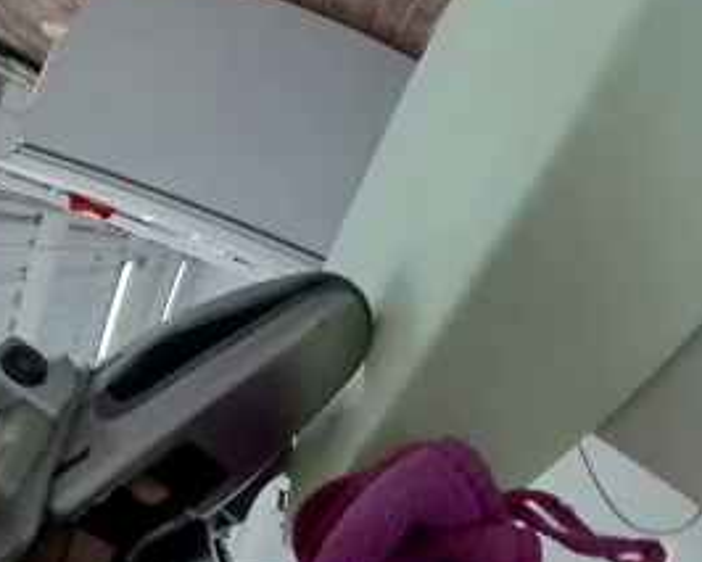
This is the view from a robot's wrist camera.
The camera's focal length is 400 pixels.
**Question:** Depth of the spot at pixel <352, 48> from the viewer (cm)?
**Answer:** 86.1

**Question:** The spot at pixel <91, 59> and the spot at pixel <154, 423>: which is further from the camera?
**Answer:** spot at pixel <91, 59>

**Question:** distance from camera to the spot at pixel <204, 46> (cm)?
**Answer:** 80.6

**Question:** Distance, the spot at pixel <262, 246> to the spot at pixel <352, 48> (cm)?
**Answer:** 48.2

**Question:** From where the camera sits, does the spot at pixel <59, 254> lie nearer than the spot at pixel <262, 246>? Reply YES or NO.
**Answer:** NO

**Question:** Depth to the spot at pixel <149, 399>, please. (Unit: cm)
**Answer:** 10.2

